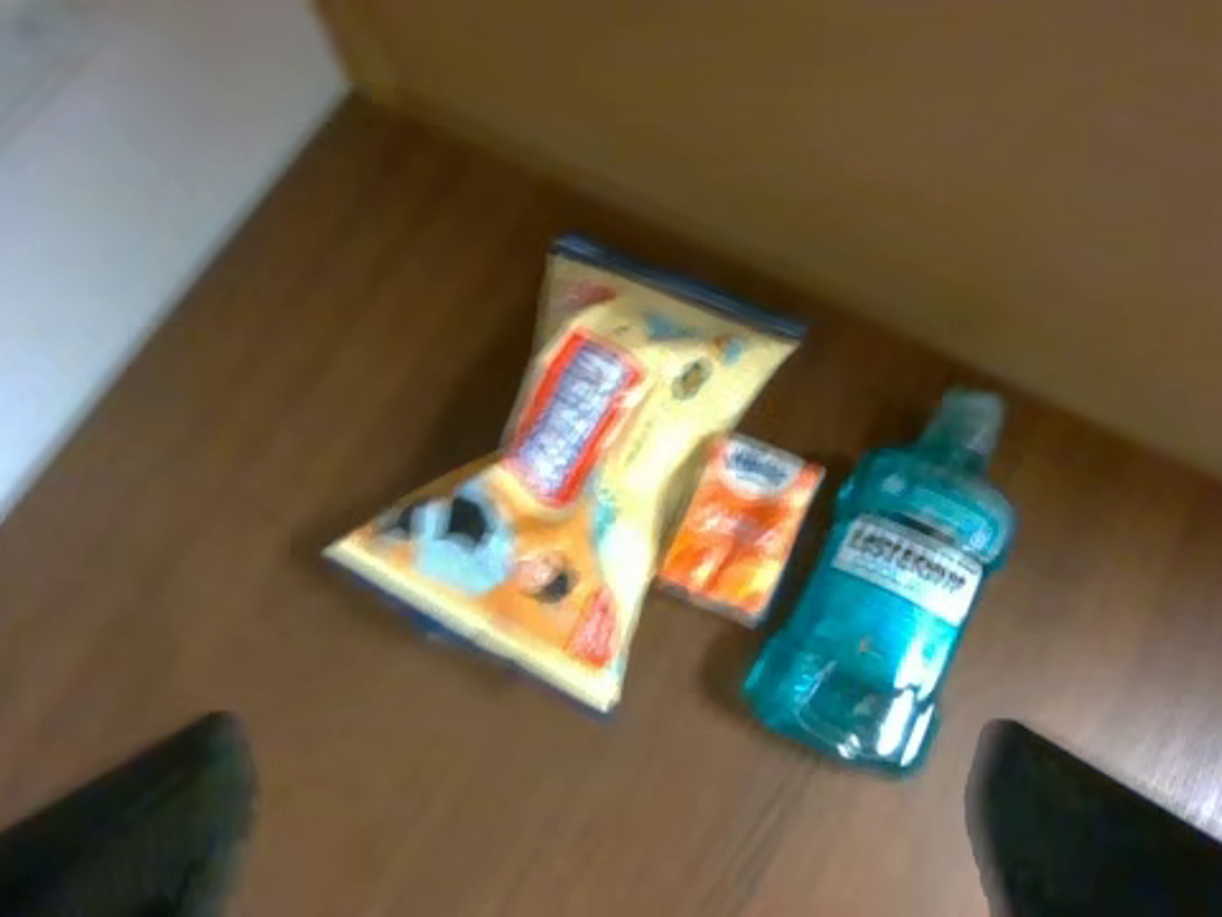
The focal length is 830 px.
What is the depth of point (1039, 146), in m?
0.301
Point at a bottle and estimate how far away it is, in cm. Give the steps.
Location: (846, 678)
Edge pixels: (821, 751), (971, 394)
Size in pixels = sqrt((971 - 821)**2 + (751 - 394)**2) = 387 px
Physical size ~ 17.5 cm
Depth = focal length * physical size / size in pixels = 830 * 17.5 / 387 = 37.5 cm
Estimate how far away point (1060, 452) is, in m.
0.406
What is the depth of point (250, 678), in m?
0.397
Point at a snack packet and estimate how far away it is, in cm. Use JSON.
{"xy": [518, 551], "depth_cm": 33.1}
